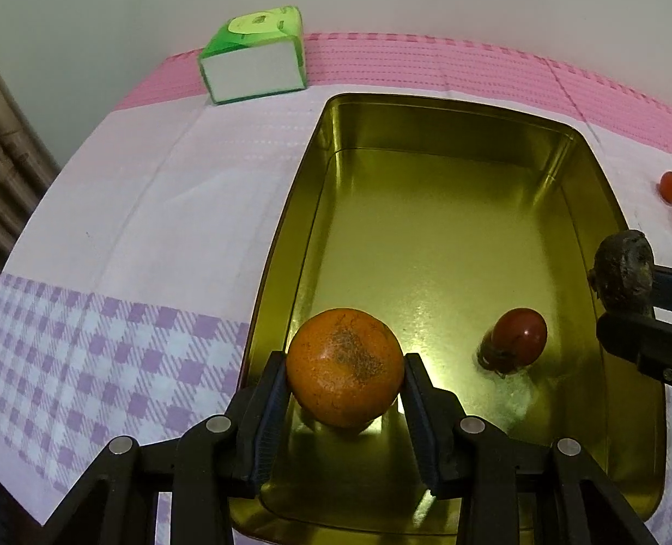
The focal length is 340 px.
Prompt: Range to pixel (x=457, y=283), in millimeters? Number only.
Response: 173

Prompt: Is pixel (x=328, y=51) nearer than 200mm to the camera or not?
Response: Nope

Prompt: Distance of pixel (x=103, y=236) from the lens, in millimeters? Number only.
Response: 216

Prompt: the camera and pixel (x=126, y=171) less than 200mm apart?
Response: Nope

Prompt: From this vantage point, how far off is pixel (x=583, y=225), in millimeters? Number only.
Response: 172

